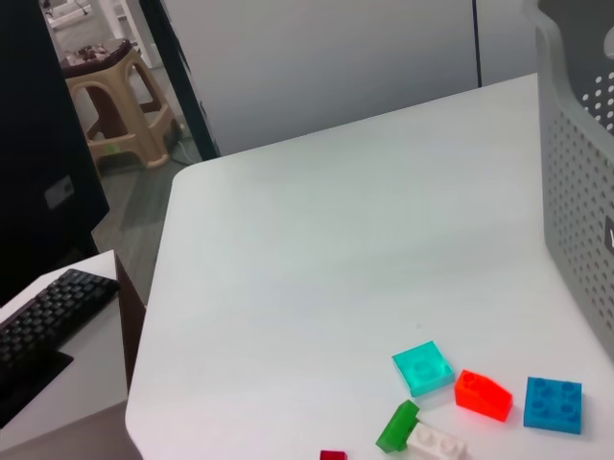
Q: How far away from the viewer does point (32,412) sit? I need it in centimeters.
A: Around 74.4 cm.
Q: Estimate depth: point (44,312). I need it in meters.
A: Roughly 0.850 m from the viewpoint.
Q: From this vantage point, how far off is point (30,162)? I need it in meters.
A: Approximately 0.750 m.
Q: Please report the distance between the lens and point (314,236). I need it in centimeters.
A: Estimated at 55.9 cm.
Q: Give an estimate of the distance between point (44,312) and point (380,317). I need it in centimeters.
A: Just about 59.5 cm.
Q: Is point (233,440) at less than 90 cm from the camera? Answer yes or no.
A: Yes.
